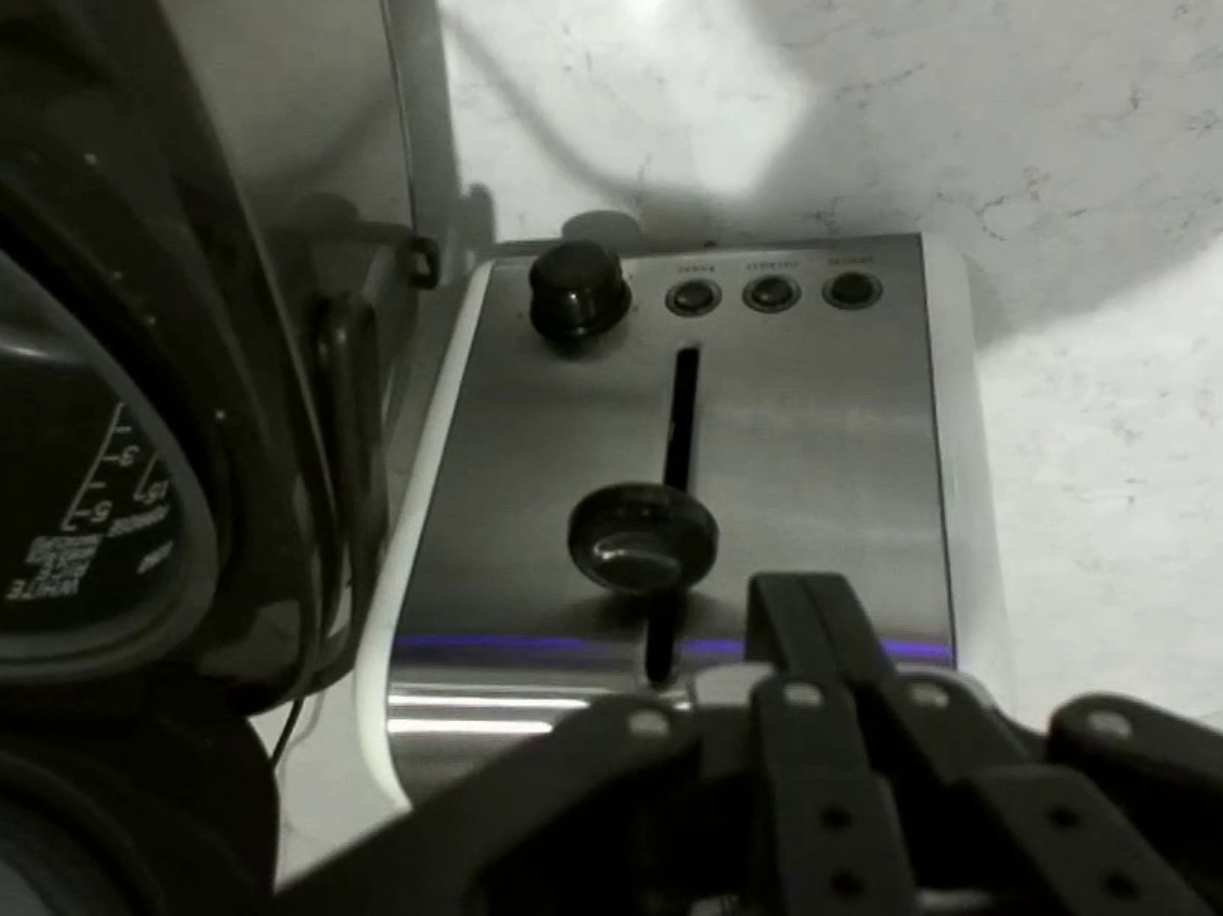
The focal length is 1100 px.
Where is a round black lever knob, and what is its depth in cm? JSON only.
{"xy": [643, 535], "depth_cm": 23.3}
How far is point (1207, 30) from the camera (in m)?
0.29
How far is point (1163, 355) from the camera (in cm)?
37.8
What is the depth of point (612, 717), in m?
0.12
